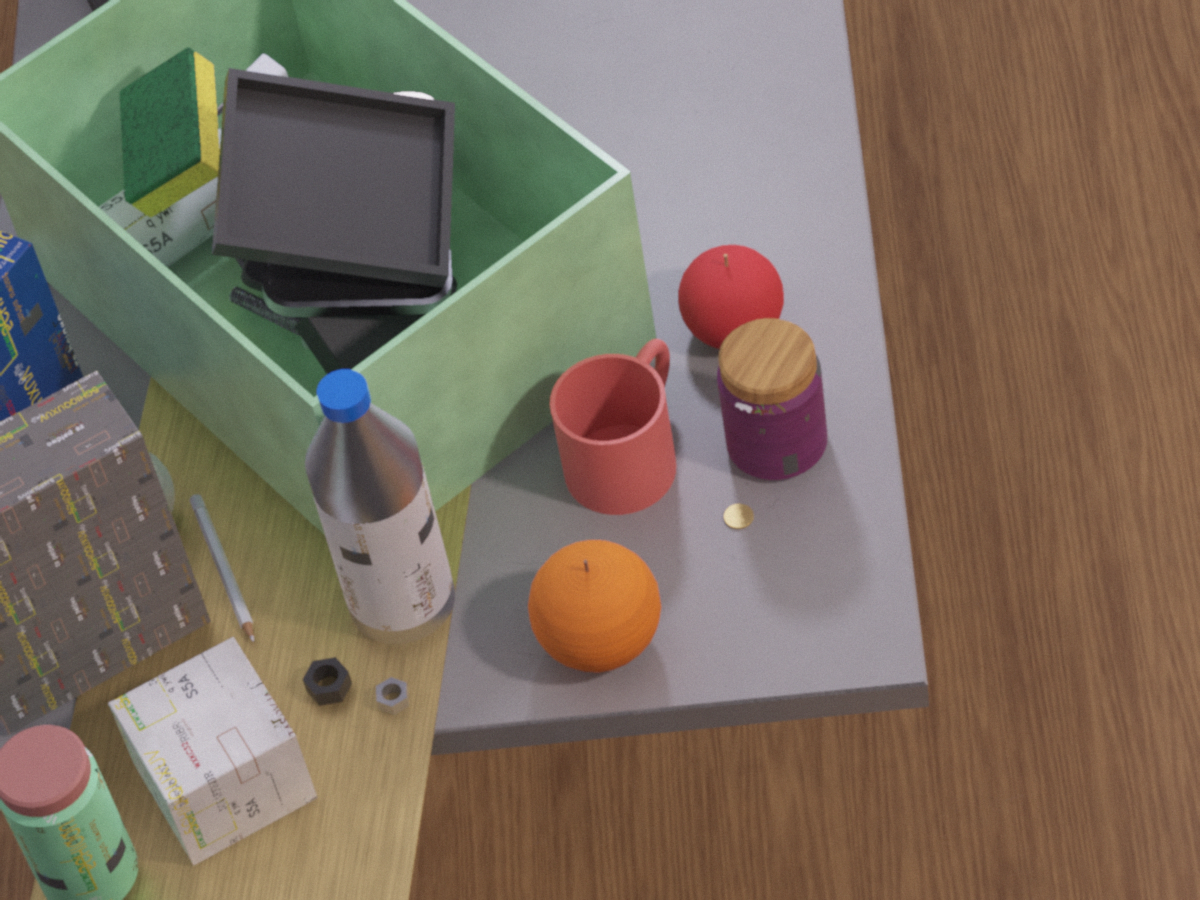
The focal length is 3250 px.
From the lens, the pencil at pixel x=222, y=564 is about 6.9ft away.
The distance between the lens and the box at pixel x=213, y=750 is 6.4ft.
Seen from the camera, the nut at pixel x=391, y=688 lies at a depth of 6.7ft.
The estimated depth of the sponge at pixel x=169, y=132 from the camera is 7.1ft.
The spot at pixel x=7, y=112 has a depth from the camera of 7.2ft.
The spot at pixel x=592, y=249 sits 6.8ft from the camera.
